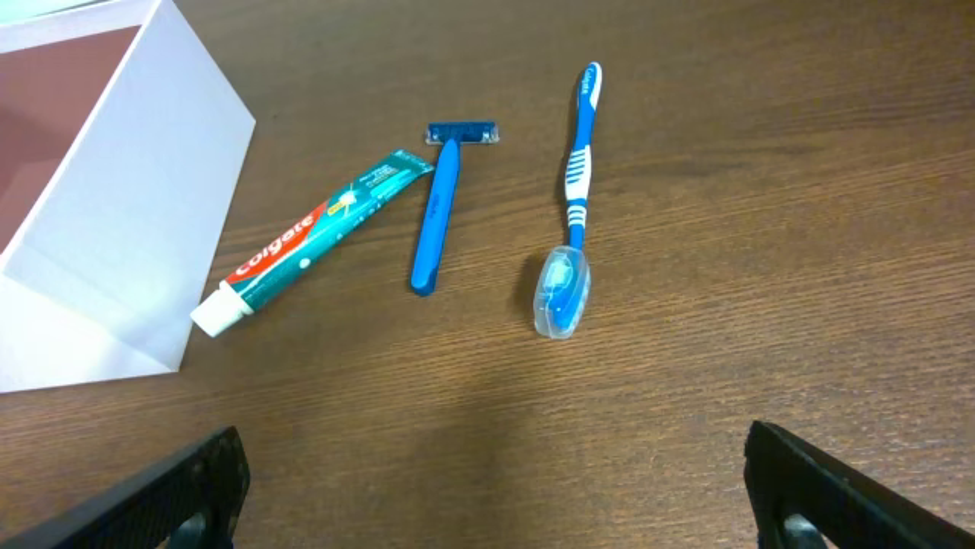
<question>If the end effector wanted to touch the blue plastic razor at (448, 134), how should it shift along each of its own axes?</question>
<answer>left: 22 mm / up: 23 mm / forward: 231 mm</answer>
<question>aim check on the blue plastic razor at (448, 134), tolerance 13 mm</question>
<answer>no</answer>
